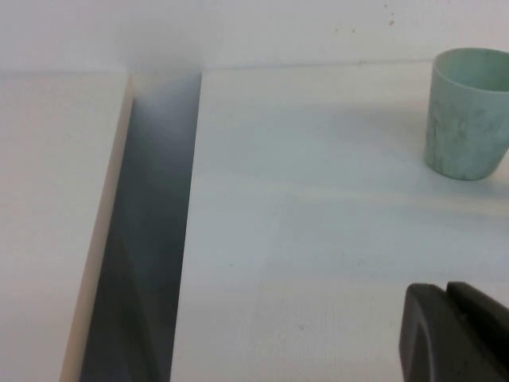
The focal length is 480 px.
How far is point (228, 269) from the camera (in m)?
0.340
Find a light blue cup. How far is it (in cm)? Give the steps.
Pixel: (467, 133)
Edges: (467, 48), (467, 179)
Size in pixels = 179 - 48 = 131 px
True size ≈ 11.0 cm
Depth = focal length × true size / size in pixels = 480 × 11.0 / 131 = 40.3 cm
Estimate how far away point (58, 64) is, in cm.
59.2
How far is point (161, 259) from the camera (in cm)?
81.0
